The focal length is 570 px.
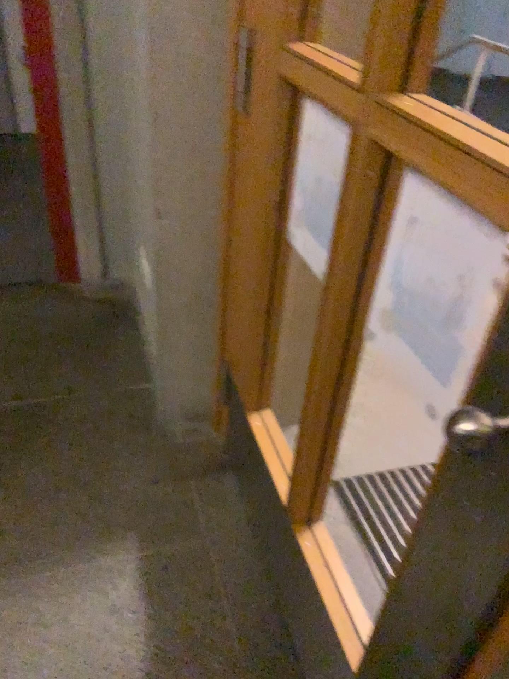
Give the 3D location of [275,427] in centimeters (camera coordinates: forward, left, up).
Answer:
(157, -6, -26)

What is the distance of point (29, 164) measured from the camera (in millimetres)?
3752

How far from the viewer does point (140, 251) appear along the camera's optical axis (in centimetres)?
215

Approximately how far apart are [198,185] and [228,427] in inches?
28.1

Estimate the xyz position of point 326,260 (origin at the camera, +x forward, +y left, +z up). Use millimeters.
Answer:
(978, -125, 124)

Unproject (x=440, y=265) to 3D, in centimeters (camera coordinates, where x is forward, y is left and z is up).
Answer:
(71, -23, 8)

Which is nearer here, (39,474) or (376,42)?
(376,42)

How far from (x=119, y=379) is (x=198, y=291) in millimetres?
634

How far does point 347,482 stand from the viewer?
1771mm

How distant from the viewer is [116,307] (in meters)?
2.52

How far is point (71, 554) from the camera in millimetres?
1510

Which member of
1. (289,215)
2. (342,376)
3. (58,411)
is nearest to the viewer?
(342,376)

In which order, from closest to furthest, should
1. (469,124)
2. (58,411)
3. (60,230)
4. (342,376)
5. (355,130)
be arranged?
1. (469,124)
2. (355,130)
3. (342,376)
4. (58,411)
5. (60,230)

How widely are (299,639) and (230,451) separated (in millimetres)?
550

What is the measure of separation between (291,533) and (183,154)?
3.07ft

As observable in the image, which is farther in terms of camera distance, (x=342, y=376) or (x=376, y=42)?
(x=342, y=376)

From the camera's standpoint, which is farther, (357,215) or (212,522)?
(212,522)

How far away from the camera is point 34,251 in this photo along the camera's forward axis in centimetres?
284

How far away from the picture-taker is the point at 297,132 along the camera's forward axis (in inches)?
43.1

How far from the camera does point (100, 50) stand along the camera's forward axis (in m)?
2.06

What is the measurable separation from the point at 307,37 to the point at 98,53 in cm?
132

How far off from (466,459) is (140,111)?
1790 millimetres

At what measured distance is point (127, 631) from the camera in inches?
53.3
